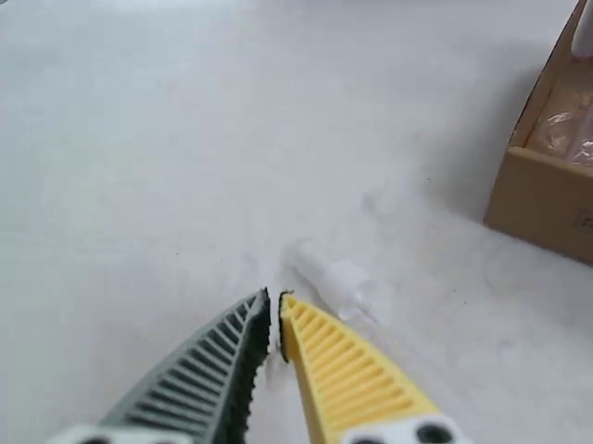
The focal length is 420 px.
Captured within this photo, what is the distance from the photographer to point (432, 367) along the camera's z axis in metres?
0.166

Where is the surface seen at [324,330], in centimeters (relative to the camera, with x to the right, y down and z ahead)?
(1.0, 3.0, 11.4)

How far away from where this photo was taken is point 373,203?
209 millimetres

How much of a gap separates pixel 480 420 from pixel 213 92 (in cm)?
22.7

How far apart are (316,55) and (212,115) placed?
0.082m

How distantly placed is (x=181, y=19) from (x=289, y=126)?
0.491 feet

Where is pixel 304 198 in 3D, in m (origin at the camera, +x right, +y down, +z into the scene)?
(0.008, -0.010, 0.216)

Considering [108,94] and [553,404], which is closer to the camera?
[553,404]

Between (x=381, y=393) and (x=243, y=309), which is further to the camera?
(x=243, y=309)

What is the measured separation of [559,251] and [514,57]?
134 mm

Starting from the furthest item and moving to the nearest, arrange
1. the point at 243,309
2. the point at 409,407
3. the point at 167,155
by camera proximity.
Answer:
the point at 167,155, the point at 243,309, the point at 409,407

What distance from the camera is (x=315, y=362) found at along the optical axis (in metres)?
0.102

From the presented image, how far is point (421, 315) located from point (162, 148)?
0.169m

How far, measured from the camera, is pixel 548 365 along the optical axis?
0.162 meters

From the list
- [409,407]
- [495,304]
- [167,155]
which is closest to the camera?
[409,407]

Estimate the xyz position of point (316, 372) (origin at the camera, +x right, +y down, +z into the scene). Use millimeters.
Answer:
(7, 36, 99)

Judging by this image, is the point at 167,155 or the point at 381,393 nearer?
the point at 381,393

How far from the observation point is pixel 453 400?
0.159 meters

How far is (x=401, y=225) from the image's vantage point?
0.201m

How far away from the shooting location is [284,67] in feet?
0.912

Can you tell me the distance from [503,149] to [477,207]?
4.0 cm

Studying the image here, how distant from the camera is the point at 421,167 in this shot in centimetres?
21.8

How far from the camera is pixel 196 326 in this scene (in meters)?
0.185
